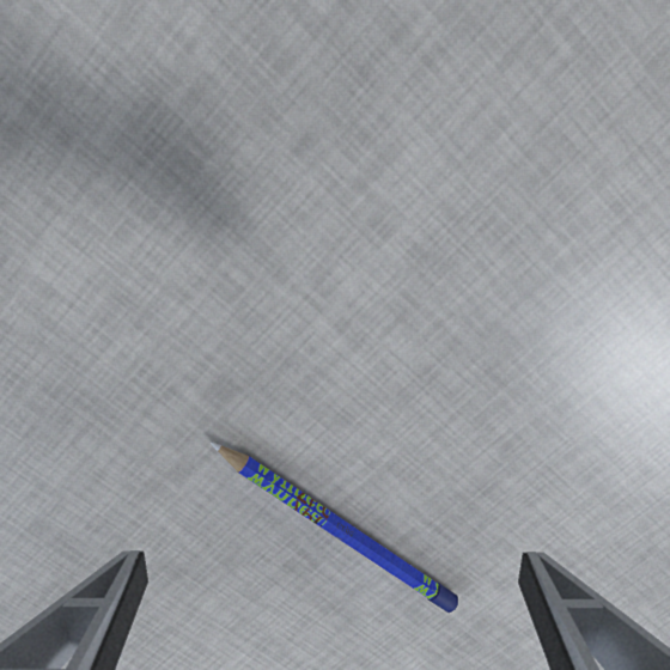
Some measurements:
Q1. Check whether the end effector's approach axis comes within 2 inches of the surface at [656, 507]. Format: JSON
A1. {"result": false}

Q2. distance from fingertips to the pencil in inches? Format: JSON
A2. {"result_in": 4.0}

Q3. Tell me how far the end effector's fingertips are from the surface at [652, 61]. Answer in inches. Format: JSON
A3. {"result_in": 6.2}

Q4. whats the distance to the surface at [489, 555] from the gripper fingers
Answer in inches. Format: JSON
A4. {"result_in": 5.3}

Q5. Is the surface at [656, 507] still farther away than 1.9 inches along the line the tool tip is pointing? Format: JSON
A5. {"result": true}

